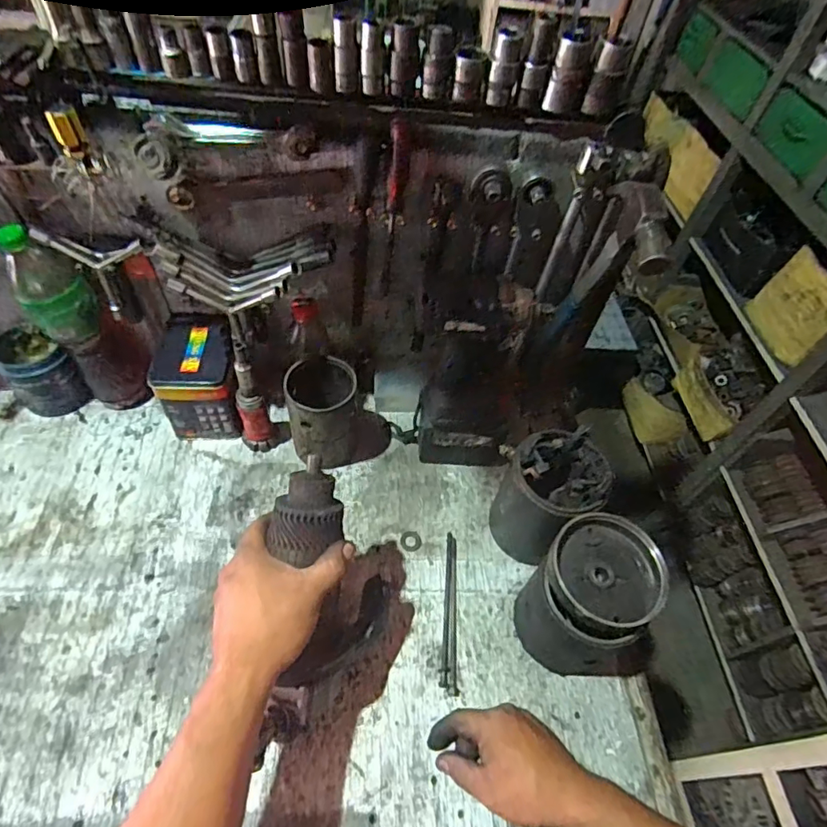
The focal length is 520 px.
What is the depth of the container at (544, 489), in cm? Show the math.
Edge pixels: (493, 540), (599, 449)
Physical size parallel to the image plane ≈ 16.8 cm
Size in pixels = √((599 - 493)² + (540 - 449)²) = 140 px
Distance from the camera = focal length × physical size / size in pixels = 520 × 16.8 / 140 = 62.4 cm
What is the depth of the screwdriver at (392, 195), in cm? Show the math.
Edge pixels: (402, 118), (388, 292)
Physical size parallel to the image plane ≈ 19.7 cm
Size in pixels = √((402 - 388)² + (292 - 118)²) = 175 px
Distance from the camera = focal length × physical size / size in pixels = 520 × 19.7 / 175 = 58.5 cm
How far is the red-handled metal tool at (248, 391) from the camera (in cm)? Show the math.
Edge pixels: (233, 340), (274, 447)
Physical size parallel to the image plane ≈ 14.8 cm
Size in pixels = √((274 - 233)² + (447 - 340)²) = 115 px
Distance from the camera = focal length × physical size / size in pixels = 520 × 14.8 / 115 = 66.9 cm
